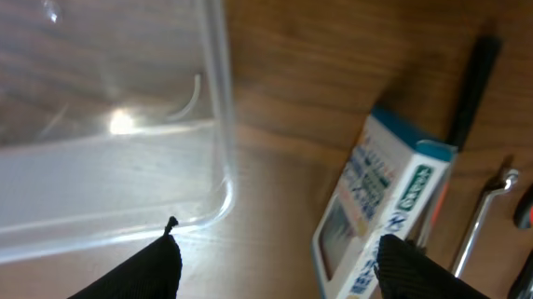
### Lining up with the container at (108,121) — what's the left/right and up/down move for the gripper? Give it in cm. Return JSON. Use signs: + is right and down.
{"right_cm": -11.4, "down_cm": -0.3}

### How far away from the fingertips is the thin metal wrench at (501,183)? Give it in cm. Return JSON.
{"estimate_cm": 25.2}

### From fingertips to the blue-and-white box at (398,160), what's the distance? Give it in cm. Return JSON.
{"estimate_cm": 10.1}

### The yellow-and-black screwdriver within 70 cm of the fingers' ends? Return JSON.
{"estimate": true}

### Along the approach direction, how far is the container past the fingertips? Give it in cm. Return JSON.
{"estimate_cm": 12.0}

